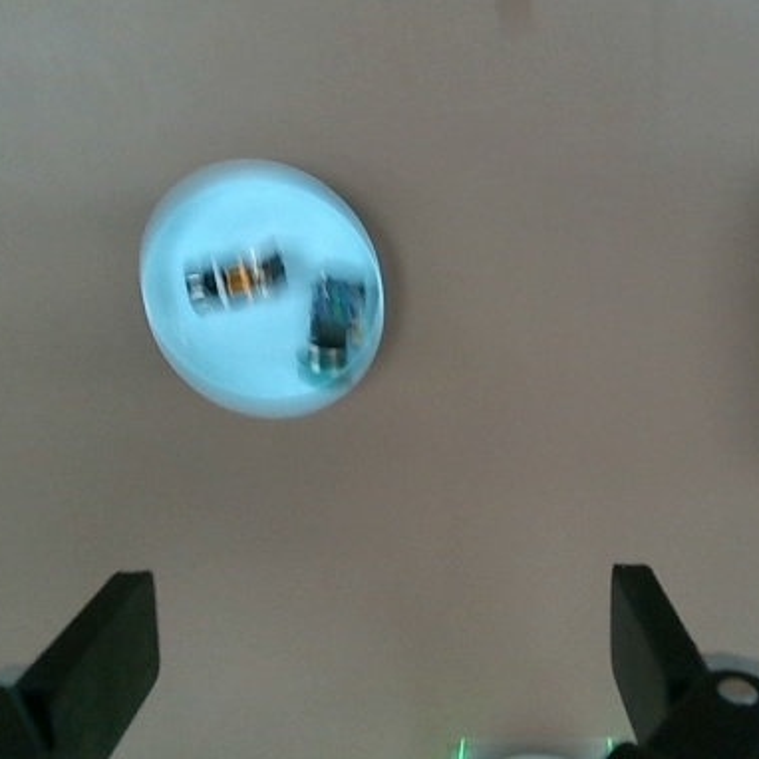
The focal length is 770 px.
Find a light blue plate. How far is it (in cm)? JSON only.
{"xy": [239, 352], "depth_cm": 60.6}
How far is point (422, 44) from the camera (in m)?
0.53
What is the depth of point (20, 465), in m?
0.66
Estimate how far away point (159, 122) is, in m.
0.56
